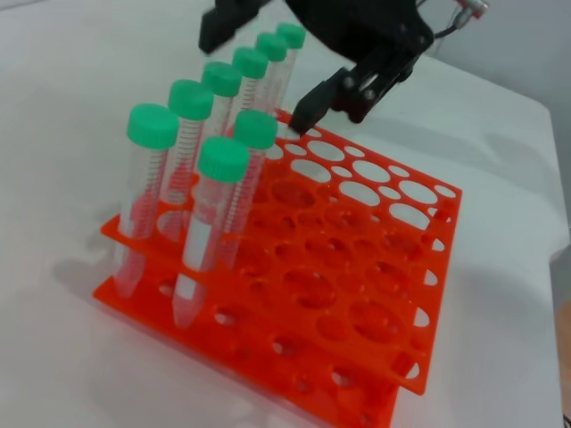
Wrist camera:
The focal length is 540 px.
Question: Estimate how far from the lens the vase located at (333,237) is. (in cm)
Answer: not found

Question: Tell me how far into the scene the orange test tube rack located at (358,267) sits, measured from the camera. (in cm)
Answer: 30.4 cm

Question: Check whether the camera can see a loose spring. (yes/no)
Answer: no

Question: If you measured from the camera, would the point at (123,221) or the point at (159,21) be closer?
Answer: the point at (123,221)

